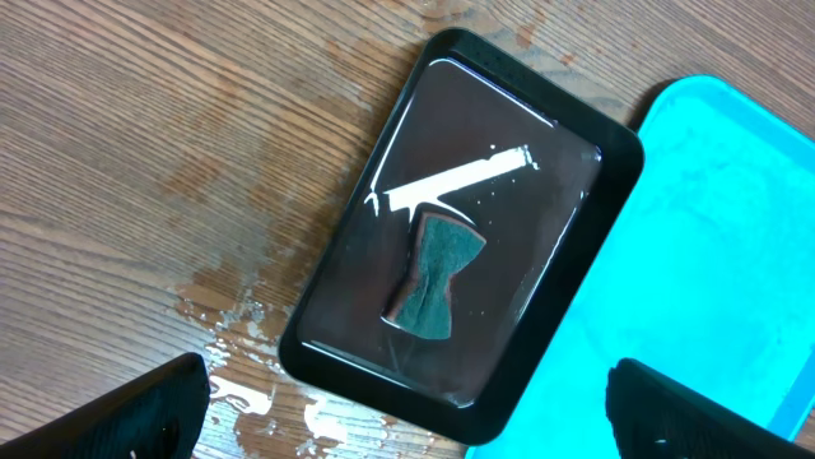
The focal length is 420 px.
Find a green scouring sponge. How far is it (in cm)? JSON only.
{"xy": [451, 242], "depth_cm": 30.8}
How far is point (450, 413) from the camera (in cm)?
34.6
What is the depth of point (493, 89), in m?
0.323
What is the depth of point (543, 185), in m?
0.340
